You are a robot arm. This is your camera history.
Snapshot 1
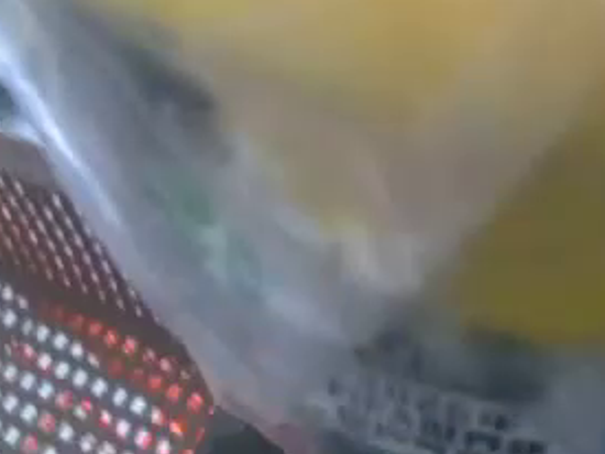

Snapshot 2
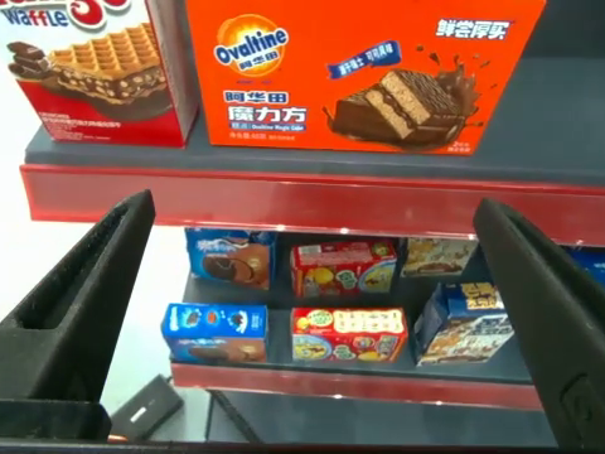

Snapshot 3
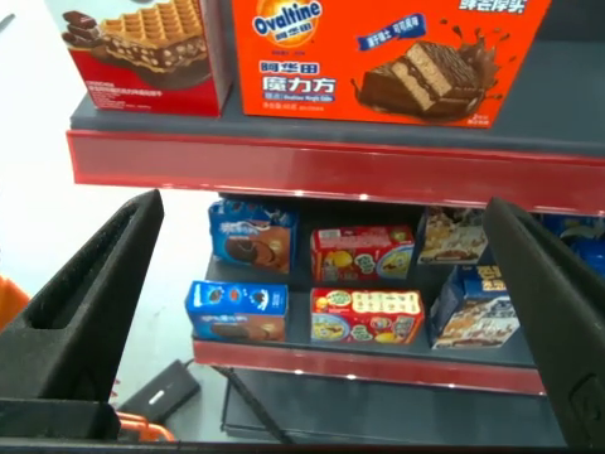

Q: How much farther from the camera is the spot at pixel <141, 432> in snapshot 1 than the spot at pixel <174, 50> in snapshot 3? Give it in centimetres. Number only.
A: 5.3
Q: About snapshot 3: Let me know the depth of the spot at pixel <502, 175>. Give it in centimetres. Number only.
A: 28.8
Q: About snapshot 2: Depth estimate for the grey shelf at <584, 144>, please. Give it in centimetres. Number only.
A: 29.2
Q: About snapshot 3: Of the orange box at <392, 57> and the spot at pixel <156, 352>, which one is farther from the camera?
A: spot at pixel <156, 352>
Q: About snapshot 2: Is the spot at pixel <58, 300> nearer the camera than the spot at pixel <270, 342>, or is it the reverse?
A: spot at pixel <58, 300>
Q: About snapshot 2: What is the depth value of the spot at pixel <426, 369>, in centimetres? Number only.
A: 54.4
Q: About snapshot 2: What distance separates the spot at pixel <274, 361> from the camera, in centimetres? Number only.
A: 54.2
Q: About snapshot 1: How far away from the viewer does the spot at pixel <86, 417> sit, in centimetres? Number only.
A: 30.6
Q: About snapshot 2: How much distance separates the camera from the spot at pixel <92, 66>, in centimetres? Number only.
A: 21.7
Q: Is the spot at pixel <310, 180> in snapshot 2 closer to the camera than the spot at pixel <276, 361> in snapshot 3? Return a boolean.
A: true
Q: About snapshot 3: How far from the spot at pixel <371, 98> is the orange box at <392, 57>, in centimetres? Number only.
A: 3.1
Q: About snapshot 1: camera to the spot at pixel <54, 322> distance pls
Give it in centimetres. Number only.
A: 33.8
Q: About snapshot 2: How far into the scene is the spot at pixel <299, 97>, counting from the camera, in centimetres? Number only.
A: 23.9
